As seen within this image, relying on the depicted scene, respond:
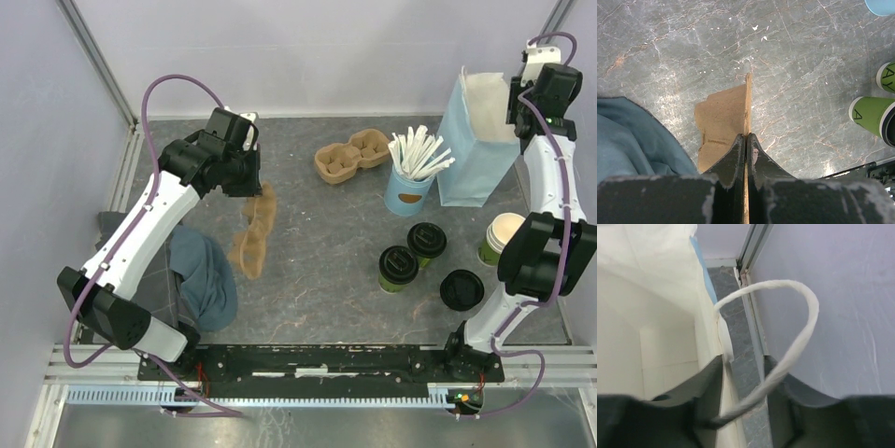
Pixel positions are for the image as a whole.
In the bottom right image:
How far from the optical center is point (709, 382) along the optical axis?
0.09 meters

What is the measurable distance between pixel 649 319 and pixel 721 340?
0.23 metres

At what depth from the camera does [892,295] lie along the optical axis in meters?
0.18

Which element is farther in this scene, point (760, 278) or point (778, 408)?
point (760, 278)

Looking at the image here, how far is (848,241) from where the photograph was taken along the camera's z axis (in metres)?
0.21

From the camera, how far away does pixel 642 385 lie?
0.36 m

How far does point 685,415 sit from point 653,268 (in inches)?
7.98

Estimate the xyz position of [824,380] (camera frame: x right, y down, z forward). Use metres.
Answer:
(0.111, 0.062, 0.284)

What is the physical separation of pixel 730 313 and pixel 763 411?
21.5cm

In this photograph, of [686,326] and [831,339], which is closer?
[831,339]

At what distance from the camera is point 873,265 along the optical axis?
191 mm

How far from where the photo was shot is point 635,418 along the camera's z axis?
0.04 m

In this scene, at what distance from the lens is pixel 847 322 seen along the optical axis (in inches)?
9.11

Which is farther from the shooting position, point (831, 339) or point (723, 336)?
point (831, 339)

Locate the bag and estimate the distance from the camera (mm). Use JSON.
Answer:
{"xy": [618, 317], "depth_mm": 295}

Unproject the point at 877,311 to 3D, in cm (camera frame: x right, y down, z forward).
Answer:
(12.8, -2.3, 19.4)

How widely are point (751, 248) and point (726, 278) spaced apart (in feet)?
0.28

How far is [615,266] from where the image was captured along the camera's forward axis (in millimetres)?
203
